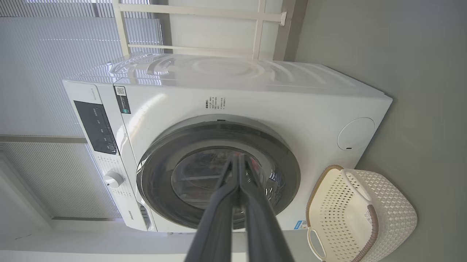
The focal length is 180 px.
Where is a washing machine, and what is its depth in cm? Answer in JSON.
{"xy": [176, 111], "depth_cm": 39.9}
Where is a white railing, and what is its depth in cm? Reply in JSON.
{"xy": [258, 15], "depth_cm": 91.8}
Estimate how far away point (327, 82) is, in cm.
46.3
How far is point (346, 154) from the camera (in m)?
0.506
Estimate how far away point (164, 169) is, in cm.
45.9
